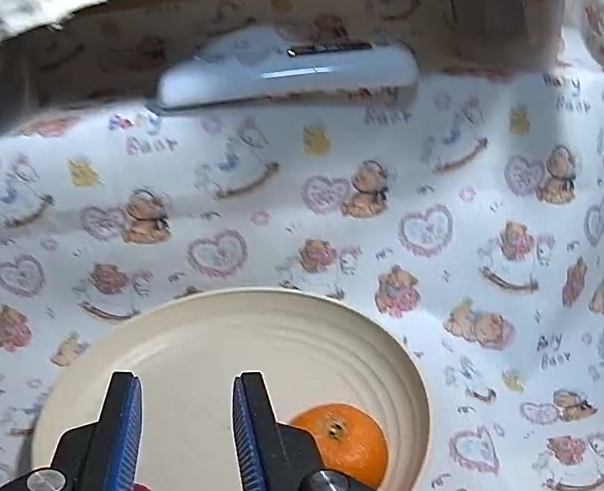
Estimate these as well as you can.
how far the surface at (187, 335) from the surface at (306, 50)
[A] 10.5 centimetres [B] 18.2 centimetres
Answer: B
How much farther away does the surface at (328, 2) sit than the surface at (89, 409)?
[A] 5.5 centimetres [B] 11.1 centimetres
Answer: B
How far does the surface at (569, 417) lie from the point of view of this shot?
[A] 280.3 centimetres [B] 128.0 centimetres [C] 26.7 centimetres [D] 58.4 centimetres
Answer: C
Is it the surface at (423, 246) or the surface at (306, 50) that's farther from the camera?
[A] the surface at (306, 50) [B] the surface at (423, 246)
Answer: B
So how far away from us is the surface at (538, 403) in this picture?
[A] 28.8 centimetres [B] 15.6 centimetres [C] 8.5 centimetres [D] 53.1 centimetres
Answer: A
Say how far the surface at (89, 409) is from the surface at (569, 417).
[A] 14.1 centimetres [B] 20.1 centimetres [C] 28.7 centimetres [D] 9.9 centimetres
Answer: C
